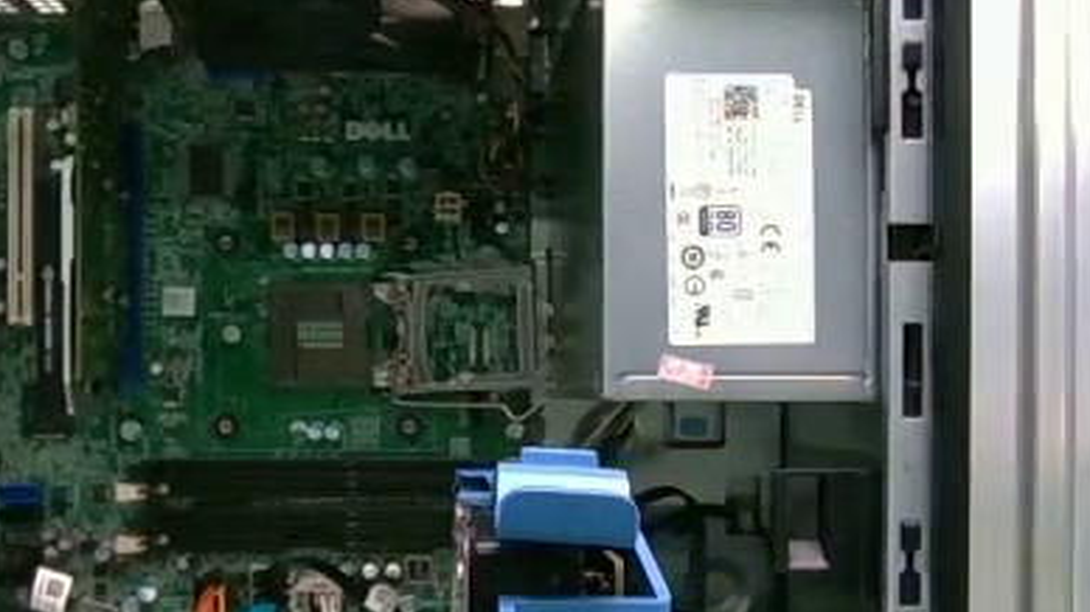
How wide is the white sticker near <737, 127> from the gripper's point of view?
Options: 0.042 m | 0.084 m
0.042 m
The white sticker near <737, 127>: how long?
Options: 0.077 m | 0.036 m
0.077 m
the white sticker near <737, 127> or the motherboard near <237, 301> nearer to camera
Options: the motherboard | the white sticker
the white sticker
